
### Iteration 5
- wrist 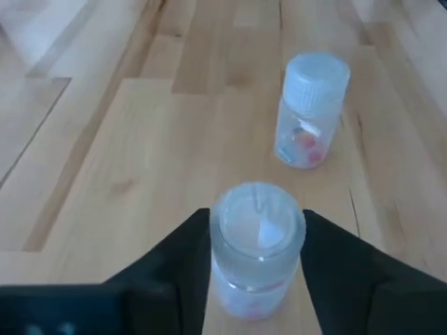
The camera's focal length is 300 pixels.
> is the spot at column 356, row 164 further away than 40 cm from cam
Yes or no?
No.
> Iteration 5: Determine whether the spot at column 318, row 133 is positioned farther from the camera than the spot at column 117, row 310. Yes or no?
Yes.

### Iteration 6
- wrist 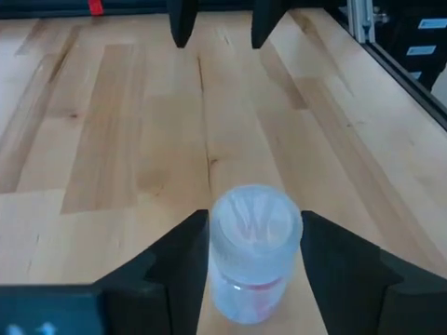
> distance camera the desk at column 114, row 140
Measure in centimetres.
~24.0 cm.
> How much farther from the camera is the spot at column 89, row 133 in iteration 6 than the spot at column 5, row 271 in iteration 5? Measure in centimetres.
7.3 cm.
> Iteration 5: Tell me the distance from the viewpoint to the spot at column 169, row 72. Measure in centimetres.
~29.5 cm.

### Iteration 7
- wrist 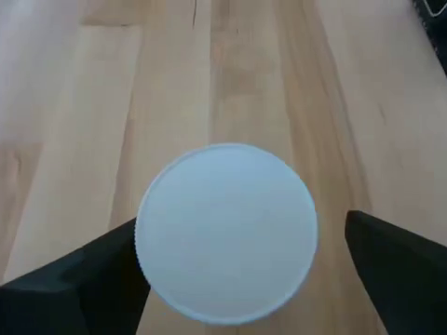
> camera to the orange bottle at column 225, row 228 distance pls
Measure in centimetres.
~7.4 cm.
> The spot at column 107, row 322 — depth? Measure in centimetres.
~6.9 cm.

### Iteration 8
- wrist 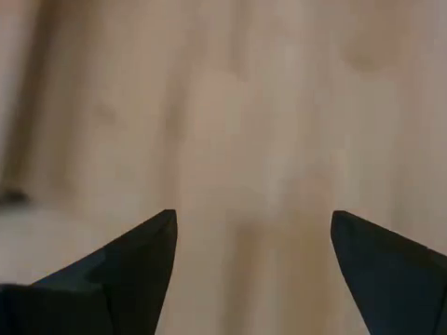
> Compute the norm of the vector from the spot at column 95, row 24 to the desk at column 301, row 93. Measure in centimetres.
~26.0 cm.
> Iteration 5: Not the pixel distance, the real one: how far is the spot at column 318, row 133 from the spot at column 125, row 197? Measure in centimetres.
~13.4 cm.
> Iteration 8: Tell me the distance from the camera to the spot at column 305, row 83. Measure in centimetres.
~31.3 cm.
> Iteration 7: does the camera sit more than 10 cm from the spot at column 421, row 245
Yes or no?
No.
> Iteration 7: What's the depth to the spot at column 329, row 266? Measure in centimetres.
~18.0 cm.
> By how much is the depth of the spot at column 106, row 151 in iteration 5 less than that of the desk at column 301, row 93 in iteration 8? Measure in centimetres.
8.3 cm.
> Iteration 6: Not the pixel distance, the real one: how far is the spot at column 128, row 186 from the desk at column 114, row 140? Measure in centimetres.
~5.2 cm.
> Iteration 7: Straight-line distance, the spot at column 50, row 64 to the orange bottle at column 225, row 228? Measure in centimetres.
~22.5 cm.
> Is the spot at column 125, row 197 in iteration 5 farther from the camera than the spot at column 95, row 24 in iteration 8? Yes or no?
No.
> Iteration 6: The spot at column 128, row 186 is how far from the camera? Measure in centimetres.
~20.9 cm.
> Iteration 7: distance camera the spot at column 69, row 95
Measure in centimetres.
~22.0 cm.
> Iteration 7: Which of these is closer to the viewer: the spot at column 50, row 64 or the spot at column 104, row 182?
The spot at column 104, row 182.
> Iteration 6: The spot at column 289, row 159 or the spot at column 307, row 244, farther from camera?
The spot at column 289, row 159.
